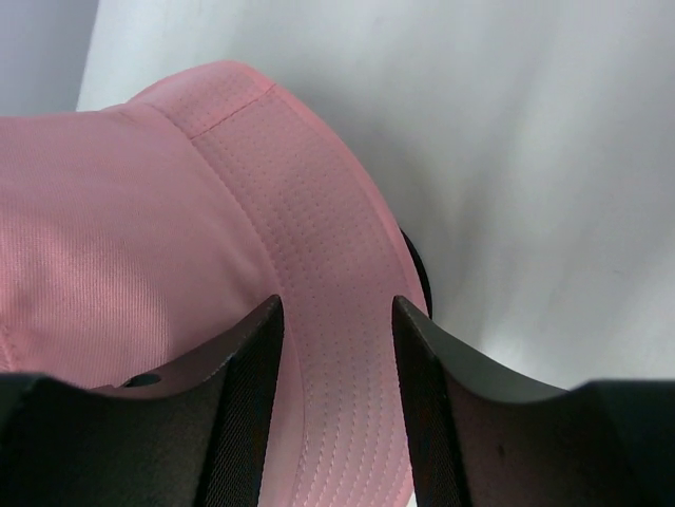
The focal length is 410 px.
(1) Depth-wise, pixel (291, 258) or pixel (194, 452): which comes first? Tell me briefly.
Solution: Should be pixel (194, 452).
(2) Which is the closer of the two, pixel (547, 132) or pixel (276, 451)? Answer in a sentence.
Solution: That would be pixel (276, 451).
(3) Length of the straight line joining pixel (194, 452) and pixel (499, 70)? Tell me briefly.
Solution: Looks like 24.0 cm.
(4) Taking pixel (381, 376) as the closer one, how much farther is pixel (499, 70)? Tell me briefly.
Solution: Close to 4.7 cm.
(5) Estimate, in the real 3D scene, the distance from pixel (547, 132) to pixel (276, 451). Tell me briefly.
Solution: Roughly 20.2 cm in a straight line.
